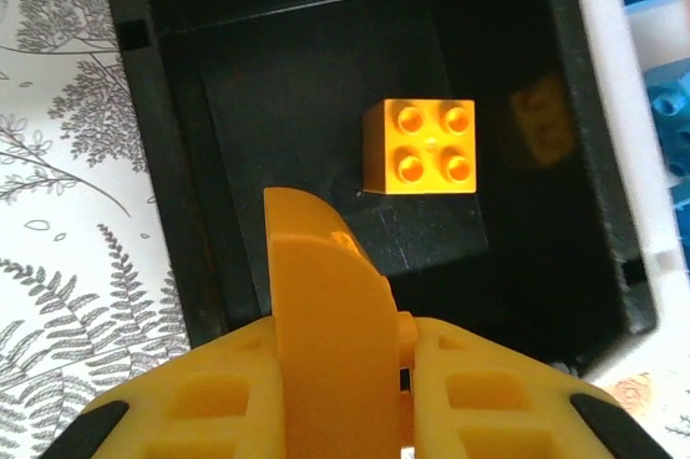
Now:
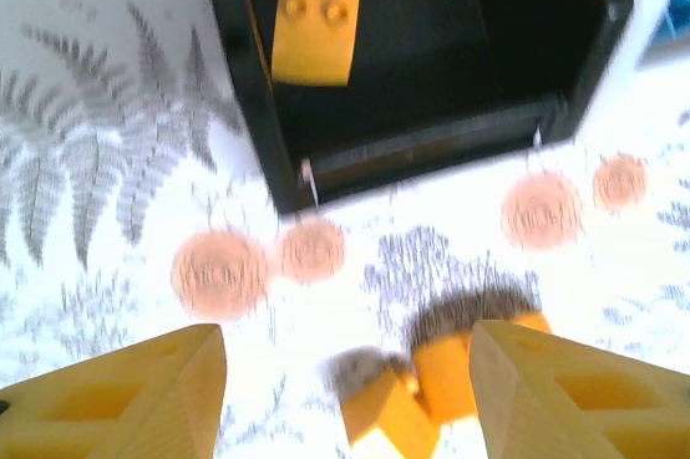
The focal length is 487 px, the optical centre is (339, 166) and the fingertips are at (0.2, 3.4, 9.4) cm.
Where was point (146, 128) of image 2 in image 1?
[118, 357]
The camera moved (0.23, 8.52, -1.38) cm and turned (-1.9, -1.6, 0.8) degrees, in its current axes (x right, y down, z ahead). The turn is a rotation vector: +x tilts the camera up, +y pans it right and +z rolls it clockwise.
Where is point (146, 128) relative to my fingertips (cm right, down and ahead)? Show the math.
In image 1: (118, 357)
Lens distortion: small
With the camera's turn undone = (118, 357) rotated by (1.9, 1.6, -0.8) degrees = (139, 339)
Parallax in y = 339 - 128 = 211 px
Pixels from centre = 339 - 166 = 173 px
Depth = (focal length * move down - pixels from centre * move ahead) / parallax = (487 * 8.52 - 173 * (-1.38)) / 211 = (4149.24 - (-238.74)) / 211 = 4387.98 / 211 = 20.8 cm
Right of the camera = (x - centre x) * depth / focal length = (146 - 339) * 20.8 / 487 = -8.2 cm
Down from the camera = (y - centre y) * depth / focal length = (128 - 166) * 20.8 / 487 = -1.6 cm
Offset = (right, down, depth) - fingertips = (-8.2, -1.6, 20.8) - (0.2, 3.4, 9.4) = (-8.4, -5.0, 11.4) cm
Between the fingers? no
